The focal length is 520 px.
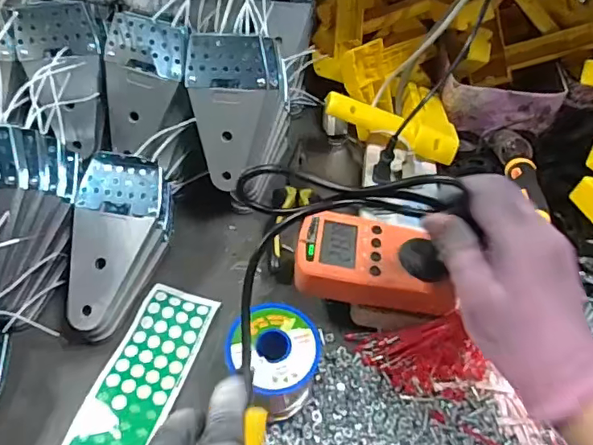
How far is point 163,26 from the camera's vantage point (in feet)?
1.37

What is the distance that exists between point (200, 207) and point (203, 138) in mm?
101

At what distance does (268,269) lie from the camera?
48.4cm

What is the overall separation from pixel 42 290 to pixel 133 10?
9.91 inches

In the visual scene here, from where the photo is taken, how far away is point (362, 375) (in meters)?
0.43

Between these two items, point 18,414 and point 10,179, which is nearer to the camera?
point 10,179

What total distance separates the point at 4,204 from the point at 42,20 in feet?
0.55

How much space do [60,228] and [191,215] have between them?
0.13 metres

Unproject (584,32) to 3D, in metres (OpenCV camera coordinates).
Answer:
(0.336, -0.225, 0.581)

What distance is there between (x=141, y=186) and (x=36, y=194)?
82mm

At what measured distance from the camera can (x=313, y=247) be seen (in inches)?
16.49

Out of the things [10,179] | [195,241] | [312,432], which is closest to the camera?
[10,179]

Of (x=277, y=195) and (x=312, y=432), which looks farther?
(x=277, y=195)

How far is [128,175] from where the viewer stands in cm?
44.4

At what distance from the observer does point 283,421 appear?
0.41m

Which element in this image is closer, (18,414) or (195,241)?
(18,414)

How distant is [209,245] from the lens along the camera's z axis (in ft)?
1.78

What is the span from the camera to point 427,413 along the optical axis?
41.1 cm

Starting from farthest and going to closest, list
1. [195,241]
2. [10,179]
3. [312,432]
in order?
1. [195,241]
2. [312,432]
3. [10,179]

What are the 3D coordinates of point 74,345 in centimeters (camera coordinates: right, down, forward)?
(-18.1, 9.6, 43.8)

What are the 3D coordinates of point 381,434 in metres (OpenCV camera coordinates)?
(0.062, 0.151, 0.406)

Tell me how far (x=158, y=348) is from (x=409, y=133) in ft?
1.06

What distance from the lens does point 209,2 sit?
48.5 cm
